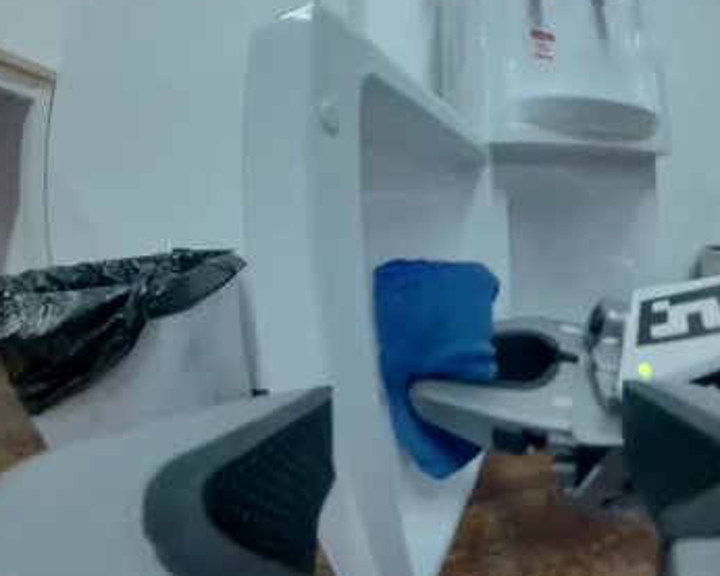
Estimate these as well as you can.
What's the range from the camera to the cloth at 431,354?
=> around 16.9 centimeters
What's the length of the vector from the spot at 327,156 to the cloth at 431,354?
=> around 11.5 centimeters
depth of the spot at 465,356
=> around 16.3 centimeters
Which has the larger distance to the camera, the spot at 612,441 or the spot at 554,233?
=> the spot at 554,233
Tell me the distance from the viewpoint to the spot at 327,156.
=> around 10.6 centimeters
Given the spot at 392,7 and the spot at 198,225, return the one farther from the camera.
=> the spot at 392,7
Please report the distance between the lens and the spot at 506,236.
=> around 35.4 centimeters
I'm wondering how far the spot at 506,236 is from the spot at 392,7.
=> around 56.1 centimeters
